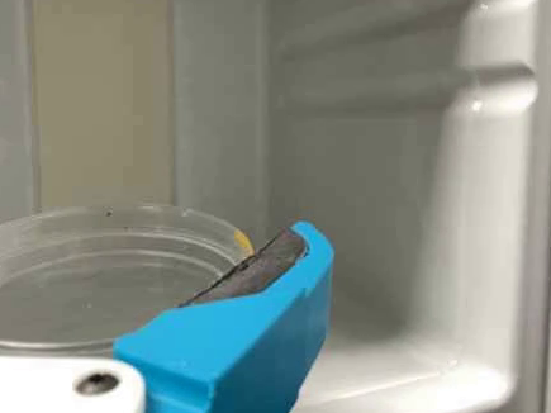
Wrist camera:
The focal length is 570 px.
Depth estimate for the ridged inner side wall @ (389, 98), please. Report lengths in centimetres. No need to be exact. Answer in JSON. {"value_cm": 32}
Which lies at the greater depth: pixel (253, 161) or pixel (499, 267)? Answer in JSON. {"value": "pixel (253, 161)"}
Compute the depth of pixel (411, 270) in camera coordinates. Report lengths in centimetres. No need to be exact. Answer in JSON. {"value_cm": 31}
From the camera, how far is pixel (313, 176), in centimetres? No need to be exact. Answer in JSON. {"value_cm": 41}
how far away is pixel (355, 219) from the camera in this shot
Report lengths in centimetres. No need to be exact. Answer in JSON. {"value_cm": 36}
